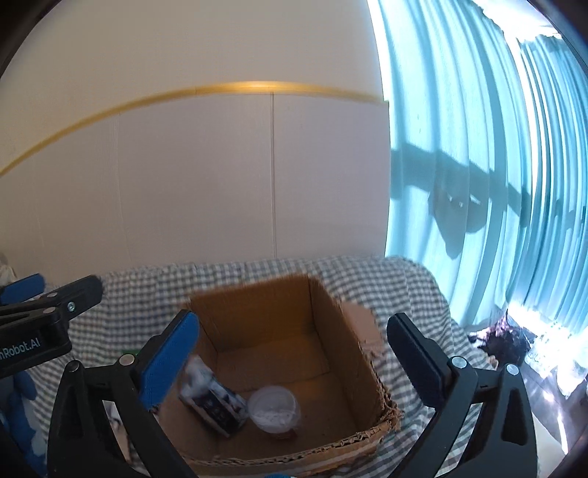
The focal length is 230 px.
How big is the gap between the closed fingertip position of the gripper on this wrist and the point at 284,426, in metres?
0.20

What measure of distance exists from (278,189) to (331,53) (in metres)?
0.42

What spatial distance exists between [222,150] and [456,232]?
2.936 feet

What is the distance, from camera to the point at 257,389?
0.33 metres

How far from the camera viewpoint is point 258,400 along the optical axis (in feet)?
0.77

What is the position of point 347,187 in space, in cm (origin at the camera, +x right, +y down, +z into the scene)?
(14.0, -15.3, 56.8)

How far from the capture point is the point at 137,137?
0.41m

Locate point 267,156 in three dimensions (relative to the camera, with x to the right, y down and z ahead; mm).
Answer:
(-61, -211, 502)

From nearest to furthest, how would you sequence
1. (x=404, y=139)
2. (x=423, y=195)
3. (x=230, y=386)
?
(x=230, y=386)
(x=404, y=139)
(x=423, y=195)

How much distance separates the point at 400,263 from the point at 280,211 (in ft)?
1.07

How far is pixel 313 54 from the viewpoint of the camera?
1.423 feet

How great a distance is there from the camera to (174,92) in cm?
39.6

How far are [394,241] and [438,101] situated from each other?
576 millimetres

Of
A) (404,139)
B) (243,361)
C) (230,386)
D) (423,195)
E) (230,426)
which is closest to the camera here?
(230,426)

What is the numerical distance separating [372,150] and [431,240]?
1.553 ft

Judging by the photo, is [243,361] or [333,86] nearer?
[243,361]

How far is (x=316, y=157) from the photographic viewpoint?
52.7 cm

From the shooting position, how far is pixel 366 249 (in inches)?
25.15

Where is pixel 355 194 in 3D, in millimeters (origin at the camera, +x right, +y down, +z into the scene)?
(165, -137, 579)

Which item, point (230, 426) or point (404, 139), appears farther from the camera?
point (404, 139)

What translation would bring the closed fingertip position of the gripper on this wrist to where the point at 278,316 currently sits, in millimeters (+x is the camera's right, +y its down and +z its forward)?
(-29, 89, 265)

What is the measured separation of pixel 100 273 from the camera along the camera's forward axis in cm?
47.7

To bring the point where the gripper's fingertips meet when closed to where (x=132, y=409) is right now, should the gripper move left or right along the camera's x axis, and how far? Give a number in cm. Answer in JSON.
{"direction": "left", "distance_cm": 4.7}

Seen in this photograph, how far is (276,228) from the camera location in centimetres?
56.2

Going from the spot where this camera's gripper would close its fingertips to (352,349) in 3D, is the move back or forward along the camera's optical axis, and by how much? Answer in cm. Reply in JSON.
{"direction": "forward", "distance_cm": 11.2}

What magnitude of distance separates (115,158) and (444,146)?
1058 millimetres

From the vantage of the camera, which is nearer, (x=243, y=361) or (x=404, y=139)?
(x=243, y=361)
